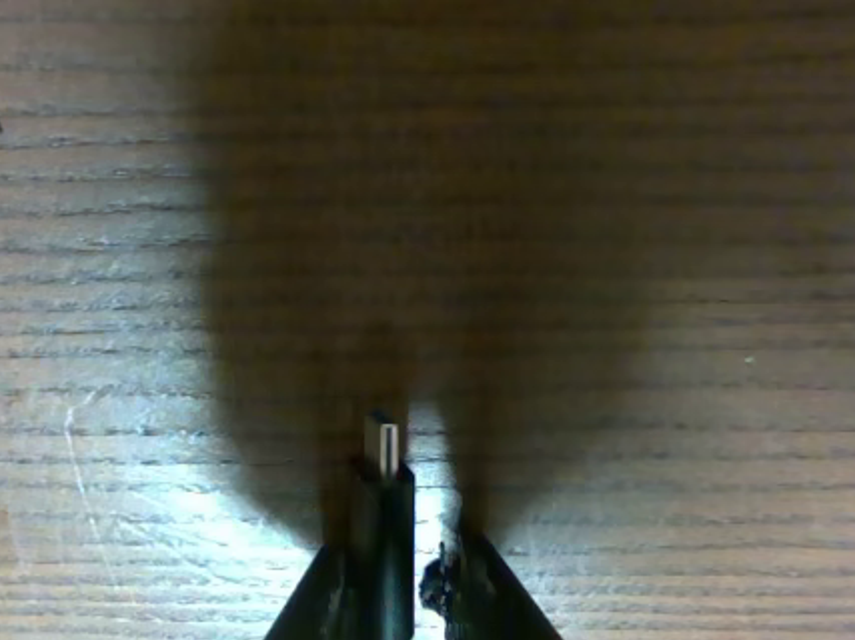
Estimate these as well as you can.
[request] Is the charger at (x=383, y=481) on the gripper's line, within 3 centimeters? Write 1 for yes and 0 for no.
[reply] 1
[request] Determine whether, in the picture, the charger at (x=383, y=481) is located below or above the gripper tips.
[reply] above
